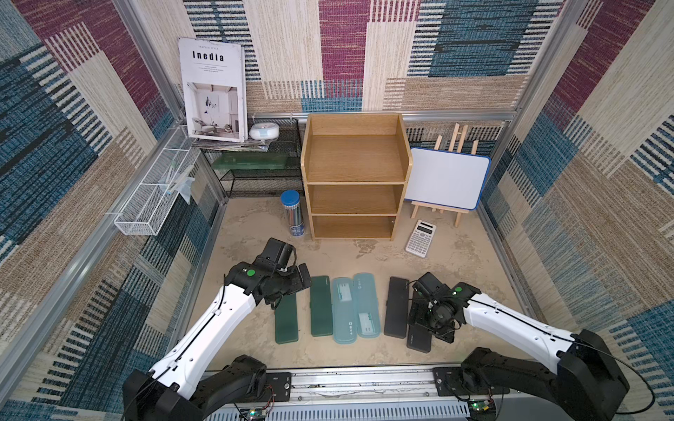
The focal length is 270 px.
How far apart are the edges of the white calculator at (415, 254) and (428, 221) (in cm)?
16.3
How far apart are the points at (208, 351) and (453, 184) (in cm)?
93.2
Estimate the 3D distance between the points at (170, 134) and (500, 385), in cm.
116.2
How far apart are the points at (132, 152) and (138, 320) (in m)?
0.473
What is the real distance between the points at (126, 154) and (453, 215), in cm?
111.8
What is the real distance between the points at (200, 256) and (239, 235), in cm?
17.7
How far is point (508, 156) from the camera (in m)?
1.043
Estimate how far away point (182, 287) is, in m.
0.958
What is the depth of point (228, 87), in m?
0.792
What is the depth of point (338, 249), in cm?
104.6
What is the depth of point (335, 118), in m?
0.930
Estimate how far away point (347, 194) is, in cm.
100.5
